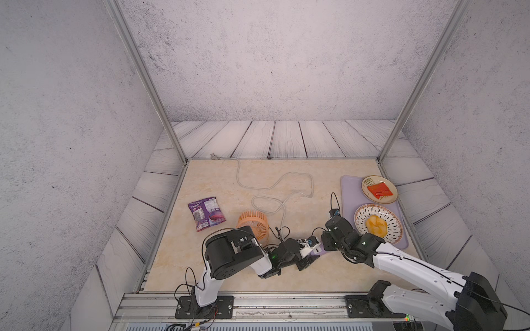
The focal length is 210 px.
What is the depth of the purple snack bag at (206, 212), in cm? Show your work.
Endpoints: (193, 217), (220, 207)
Real size ≈ 13.0 cm
Apparent size = sqrt((220 - 193)^2 + (217 - 207)^2) = 29 px
Distance from the camera = focal length * real size / apparent size = 210 * 13.0 / 29 = 94.1 cm
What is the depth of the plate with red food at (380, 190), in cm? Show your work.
Endpoints: (362, 190), (397, 190)
Real size ≈ 17.1 cm
Apparent size = 397 - 362 = 35 px
Distance from the camera = focal length * real size / apparent size = 210 * 17.1 / 35 = 102.6 cm
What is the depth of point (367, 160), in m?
1.245
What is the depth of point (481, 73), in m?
0.667
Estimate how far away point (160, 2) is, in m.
0.718
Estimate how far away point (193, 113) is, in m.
1.045
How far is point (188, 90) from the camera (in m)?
0.956
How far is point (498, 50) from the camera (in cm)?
61.9
